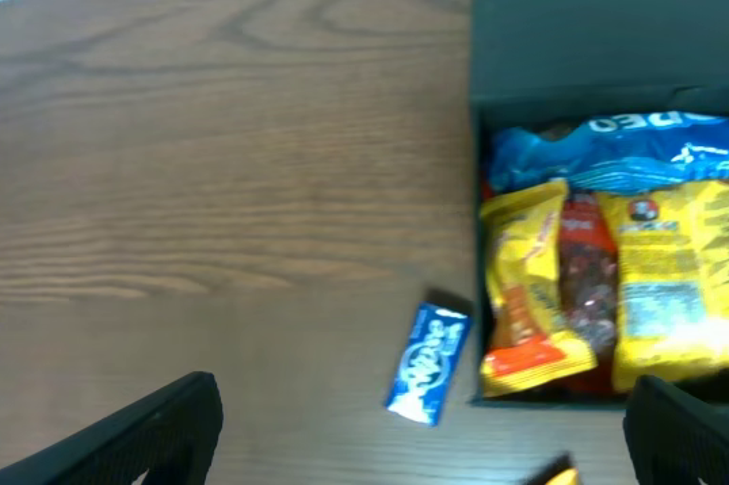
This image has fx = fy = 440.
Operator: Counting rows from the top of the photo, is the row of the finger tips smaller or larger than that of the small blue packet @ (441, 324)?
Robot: larger
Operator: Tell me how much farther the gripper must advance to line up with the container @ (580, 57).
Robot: about 230 mm
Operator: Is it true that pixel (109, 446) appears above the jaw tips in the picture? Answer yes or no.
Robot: no
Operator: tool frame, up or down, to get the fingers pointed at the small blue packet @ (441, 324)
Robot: down
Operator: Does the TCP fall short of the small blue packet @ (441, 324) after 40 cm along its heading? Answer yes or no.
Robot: no
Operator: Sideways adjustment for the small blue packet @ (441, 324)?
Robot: 15 mm right
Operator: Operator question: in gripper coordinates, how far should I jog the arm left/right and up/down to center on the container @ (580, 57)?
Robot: 102 mm right, then 55 mm up
